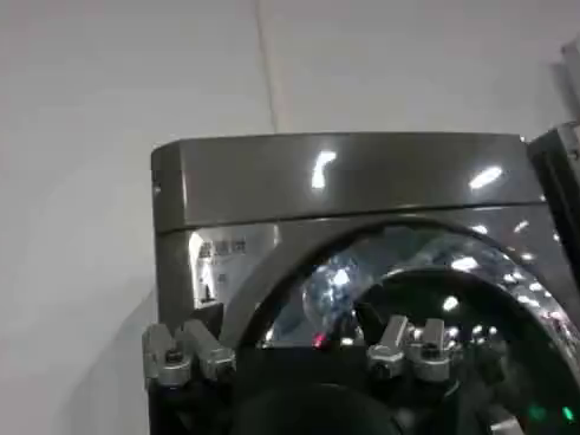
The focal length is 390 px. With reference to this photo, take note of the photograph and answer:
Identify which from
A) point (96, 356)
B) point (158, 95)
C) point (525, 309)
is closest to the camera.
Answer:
point (525, 309)

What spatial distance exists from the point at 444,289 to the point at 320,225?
0.208m

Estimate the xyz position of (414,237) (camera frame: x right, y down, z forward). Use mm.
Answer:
(181, 29, 580)

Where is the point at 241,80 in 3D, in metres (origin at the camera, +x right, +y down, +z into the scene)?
(-0.191, -0.532, 1.520)

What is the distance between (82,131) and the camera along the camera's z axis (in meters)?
1.278

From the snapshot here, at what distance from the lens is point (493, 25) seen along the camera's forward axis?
6.841 ft

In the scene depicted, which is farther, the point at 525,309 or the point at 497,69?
the point at 497,69

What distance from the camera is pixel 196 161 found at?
1.774ft

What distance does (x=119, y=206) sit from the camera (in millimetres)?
1230

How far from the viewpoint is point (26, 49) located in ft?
4.338

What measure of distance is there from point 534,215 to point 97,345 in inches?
43.52

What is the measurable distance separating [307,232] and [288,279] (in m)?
0.070

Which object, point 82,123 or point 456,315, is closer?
point 456,315

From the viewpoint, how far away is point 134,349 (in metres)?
1.105

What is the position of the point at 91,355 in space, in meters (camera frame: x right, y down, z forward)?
(-0.561, 0.388, 1.068)

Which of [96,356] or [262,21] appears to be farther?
[262,21]

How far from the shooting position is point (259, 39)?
1.611 metres

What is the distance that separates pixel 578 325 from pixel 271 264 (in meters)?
0.503

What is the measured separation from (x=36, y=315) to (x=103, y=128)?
0.632 meters

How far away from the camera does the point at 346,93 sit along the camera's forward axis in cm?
164.5

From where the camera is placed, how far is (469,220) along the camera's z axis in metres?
0.612

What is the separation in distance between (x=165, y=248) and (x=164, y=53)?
1205 millimetres

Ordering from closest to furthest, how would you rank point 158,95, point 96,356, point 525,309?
point 525,309 → point 96,356 → point 158,95
